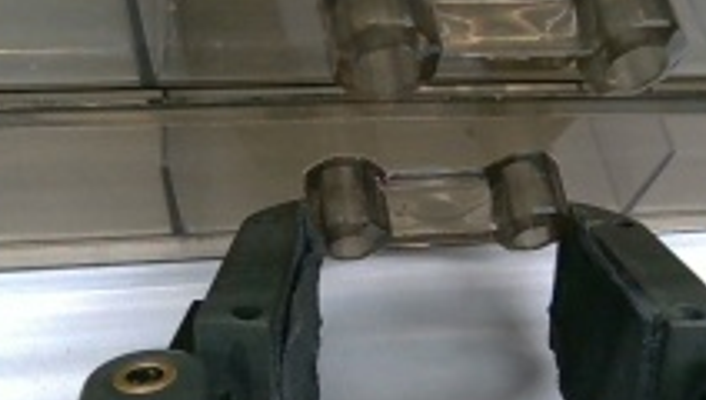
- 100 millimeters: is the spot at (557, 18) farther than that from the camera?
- no
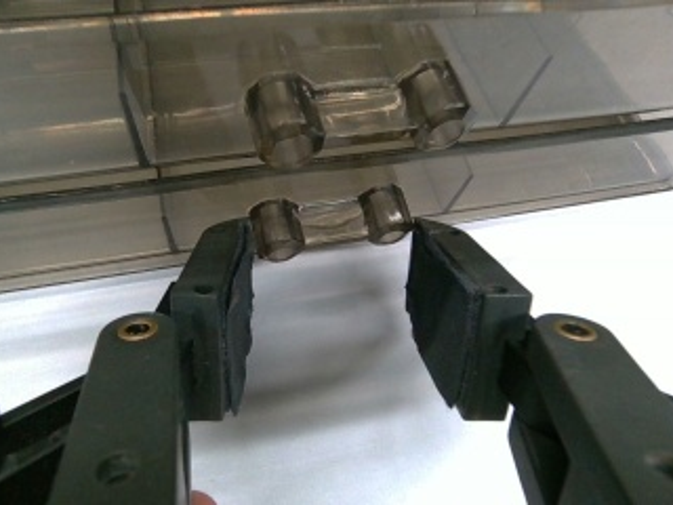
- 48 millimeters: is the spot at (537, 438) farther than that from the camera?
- yes
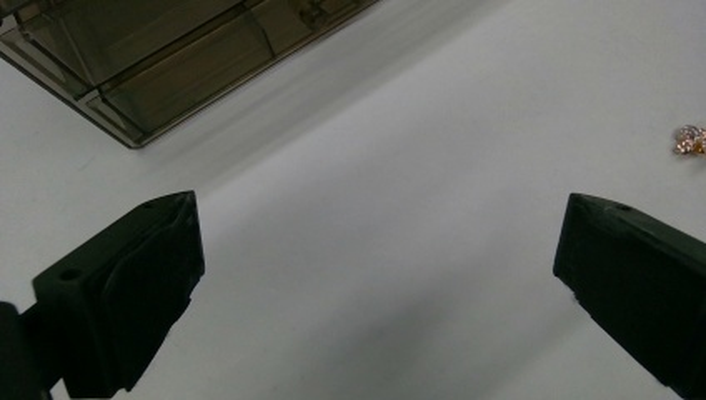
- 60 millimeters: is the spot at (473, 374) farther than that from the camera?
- yes
